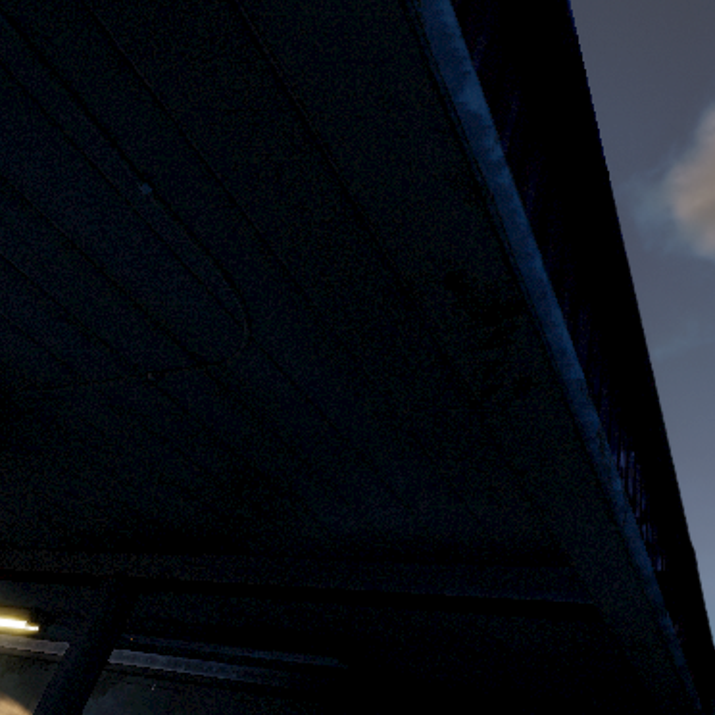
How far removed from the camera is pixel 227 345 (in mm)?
2336

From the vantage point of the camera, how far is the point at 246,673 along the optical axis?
26.3 ft

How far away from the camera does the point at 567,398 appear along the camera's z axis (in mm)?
1551

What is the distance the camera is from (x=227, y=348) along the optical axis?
7.73 feet

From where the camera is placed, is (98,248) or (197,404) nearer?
(98,248)

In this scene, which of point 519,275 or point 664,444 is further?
point 664,444

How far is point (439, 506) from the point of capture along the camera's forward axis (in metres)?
2.89

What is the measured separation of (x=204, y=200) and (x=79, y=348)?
1.14 metres

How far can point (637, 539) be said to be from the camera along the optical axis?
227 centimetres

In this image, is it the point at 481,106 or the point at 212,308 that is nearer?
the point at 481,106

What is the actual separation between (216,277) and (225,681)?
24.9 ft

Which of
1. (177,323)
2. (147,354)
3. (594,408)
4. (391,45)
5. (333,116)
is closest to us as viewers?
(391,45)

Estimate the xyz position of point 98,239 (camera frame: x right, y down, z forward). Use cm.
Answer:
(-76, -34, 209)

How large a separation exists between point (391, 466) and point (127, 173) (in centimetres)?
150

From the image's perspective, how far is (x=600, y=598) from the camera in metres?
2.49

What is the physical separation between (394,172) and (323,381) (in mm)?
1249

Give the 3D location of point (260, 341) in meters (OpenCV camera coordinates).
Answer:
(-0.32, -0.04, 2.26)

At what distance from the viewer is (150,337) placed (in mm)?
2445

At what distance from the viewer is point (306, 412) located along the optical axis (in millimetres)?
2549

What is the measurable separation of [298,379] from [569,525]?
3.72 feet

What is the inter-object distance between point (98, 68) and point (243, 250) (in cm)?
54

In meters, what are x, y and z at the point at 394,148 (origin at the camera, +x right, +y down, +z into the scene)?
(0.08, -0.36, 1.15)

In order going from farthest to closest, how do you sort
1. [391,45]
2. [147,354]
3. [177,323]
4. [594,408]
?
[147,354] > [177,323] > [594,408] > [391,45]
